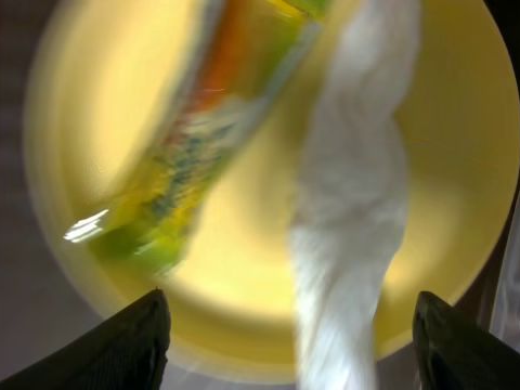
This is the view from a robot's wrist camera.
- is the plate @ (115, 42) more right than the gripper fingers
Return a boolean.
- false
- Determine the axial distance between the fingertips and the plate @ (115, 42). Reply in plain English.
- Counting only the direction the gripper points, the plate @ (115, 42) is ahead of the jaw tips by 8.9 centimetres.
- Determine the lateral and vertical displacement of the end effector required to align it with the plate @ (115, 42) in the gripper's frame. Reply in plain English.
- To line the gripper up with the plate @ (115, 42) in its own frame, it should move 7.4 centimetres left and 6.8 centimetres up.
